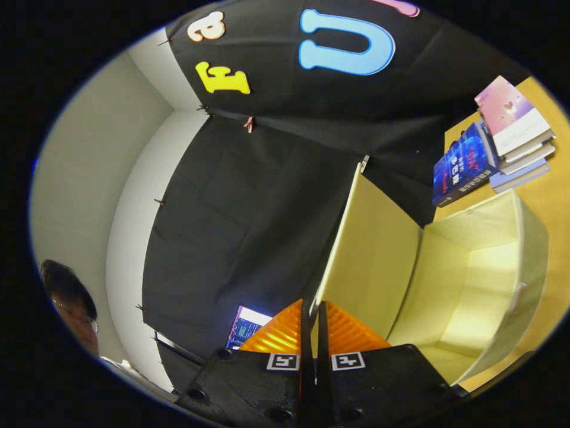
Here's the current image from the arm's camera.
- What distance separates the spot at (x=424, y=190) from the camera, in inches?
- 33.2 in.
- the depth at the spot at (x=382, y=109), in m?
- 0.632 m.
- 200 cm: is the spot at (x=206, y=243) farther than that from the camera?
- No.
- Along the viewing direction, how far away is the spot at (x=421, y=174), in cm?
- 81.9 cm.
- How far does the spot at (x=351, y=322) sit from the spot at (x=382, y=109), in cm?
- 87.0 cm.
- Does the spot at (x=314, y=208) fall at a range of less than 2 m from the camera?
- Yes.
